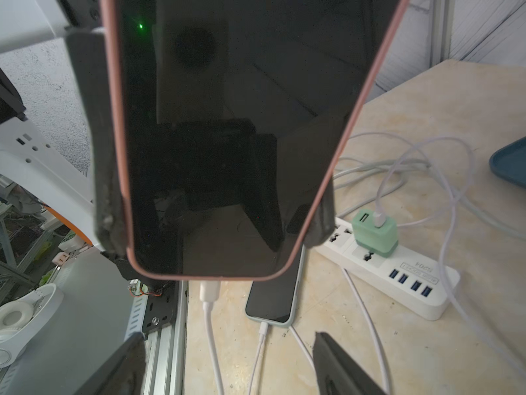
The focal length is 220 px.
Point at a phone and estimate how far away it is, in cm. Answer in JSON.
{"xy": [270, 306], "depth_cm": 31.1}
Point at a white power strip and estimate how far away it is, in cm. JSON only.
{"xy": [404, 275], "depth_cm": 24.1}
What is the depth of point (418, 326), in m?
0.23
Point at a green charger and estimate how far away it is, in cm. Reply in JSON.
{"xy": [377, 239], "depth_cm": 24.4}
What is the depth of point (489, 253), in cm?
24.3
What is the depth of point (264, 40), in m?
0.05
